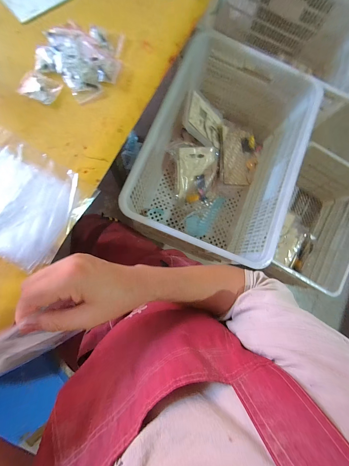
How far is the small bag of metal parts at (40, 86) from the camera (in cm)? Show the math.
Edges: (22, 79), (58, 96)
Actual span ≈ 8.3 cm
Span in the image = √((58 − 22)² + (96 − 79)²) = 40 px
Focal length ≈ 200 px
Depth = focal length × actual span / span in the image = 200 × 8.3 / 40 = 41.5 cm
